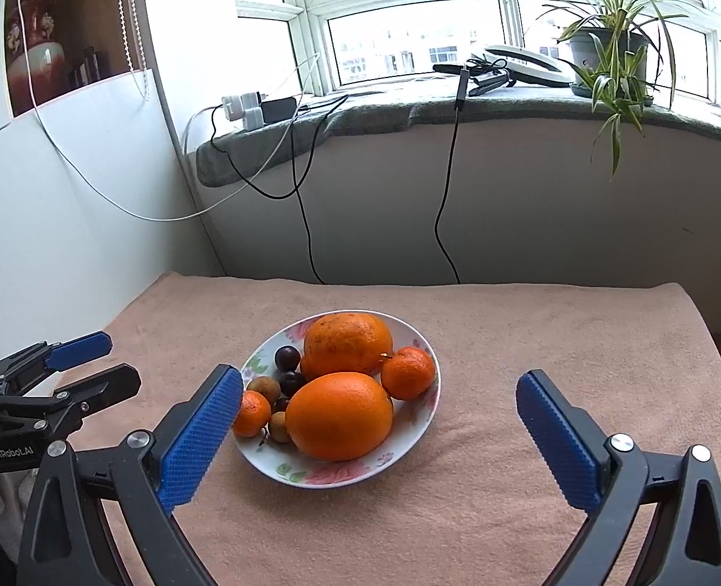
Operator: Quick one: depth of the floral white plate located at (407, 423)?
(A) 0.121 metres (B) 0.229 metres
Robot: B
Operator: Find the distance between the potted plant located at (611, 53) and the pink cloth located at (565, 324).
(A) 0.319 metres (B) 0.168 metres
Robot: A
Operator: Not the pixel distance, the real one: how far is the floral white plate located at (407, 423) from the spot at (201, 314)?
(A) 0.732 metres (B) 0.338 metres (C) 1.586 metres
Robot: B
Operator: how far the spot at (340, 443) from the spot at (612, 325)
(A) 0.140 metres (B) 0.069 metres (C) 0.283 metres
Robot: C
Operator: What's the camera depth reading for the spot at (211, 315)?
(A) 0.429 metres (B) 0.878 metres
Robot: A
